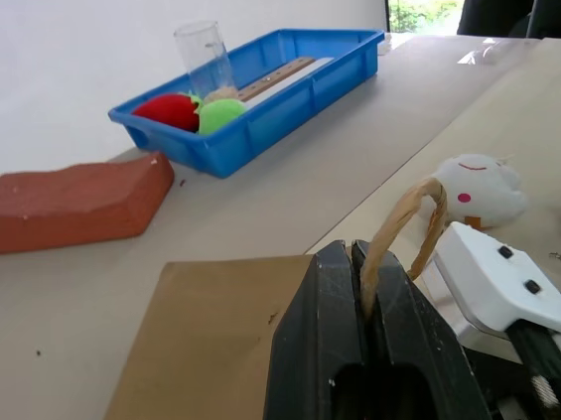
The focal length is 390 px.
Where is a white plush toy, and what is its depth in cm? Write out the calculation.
Location: (487, 199)
Edge pixels: (466, 154), (495, 226)
Size in pixels = sqrt((495 - 466)^2 + (226 - 154)^2) = 78 px
True size: about 6.3 cm
Distance from the camera = focal length * true size / size in pixels = 390 * 6.3 / 78 = 31.5 cm
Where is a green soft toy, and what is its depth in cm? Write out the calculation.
Location: (214, 114)
Edge pixels: (199, 124), (237, 100)
Size in pixels = sqrt((237 - 199)^2 + (124 - 100)^2) = 45 px
True size: about 5.6 cm
Distance from the camera = focal length * true size / size in pixels = 390 * 5.6 / 45 = 48.5 cm
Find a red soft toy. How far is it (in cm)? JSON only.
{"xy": [173, 109], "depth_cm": 52.5}
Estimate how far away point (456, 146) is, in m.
0.423
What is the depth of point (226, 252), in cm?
35.8
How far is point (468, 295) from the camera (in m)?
0.124
